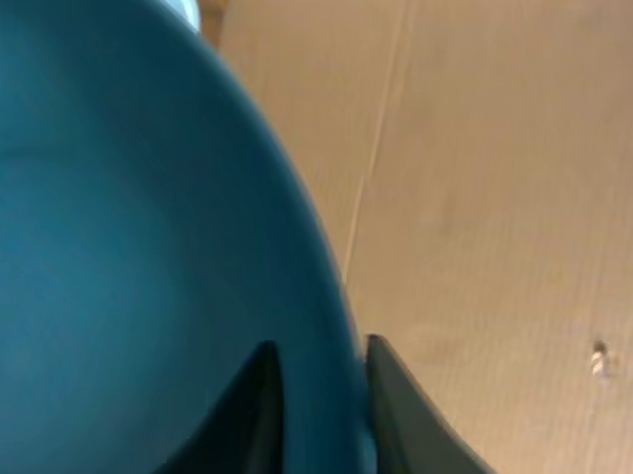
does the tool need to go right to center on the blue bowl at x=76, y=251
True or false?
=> False
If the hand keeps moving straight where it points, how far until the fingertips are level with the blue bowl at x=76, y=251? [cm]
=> 3.9 cm
